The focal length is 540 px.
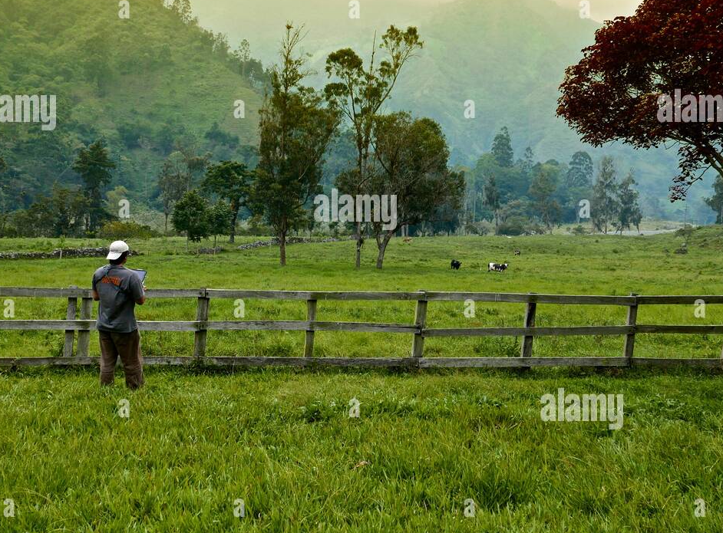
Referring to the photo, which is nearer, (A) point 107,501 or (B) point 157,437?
(A) point 107,501

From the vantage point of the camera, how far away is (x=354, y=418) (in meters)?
7.07

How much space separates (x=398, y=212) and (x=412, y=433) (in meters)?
41.1

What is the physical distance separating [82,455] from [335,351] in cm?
702

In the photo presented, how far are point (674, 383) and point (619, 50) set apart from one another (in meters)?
5.93

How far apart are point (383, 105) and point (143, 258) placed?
2444cm

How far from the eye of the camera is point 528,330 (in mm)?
10172

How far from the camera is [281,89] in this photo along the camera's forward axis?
41127 millimetres

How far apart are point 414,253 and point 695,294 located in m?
32.2

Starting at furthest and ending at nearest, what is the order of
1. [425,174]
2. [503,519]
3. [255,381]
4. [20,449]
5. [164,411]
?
[425,174], [255,381], [164,411], [20,449], [503,519]

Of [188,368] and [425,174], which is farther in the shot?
[425,174]

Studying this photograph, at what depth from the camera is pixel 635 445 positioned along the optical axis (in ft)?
20.2

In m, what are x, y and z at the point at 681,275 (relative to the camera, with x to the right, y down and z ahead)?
(22.81, 0.61, 38.55)

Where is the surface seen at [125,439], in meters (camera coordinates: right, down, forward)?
(-2.59, 1.89, 5.92)

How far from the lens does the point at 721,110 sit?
8.41 metres

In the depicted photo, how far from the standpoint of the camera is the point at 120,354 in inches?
326

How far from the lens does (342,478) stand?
509cm

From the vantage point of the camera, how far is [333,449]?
19.6ft

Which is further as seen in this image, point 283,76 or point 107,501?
point 283,76

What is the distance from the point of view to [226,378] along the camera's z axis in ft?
30.6

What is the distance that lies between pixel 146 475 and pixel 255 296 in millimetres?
4930

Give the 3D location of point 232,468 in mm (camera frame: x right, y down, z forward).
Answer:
(-1254, 1952, 5243)

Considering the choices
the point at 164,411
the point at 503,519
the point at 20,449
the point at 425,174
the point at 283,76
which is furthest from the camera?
the point at 425,174
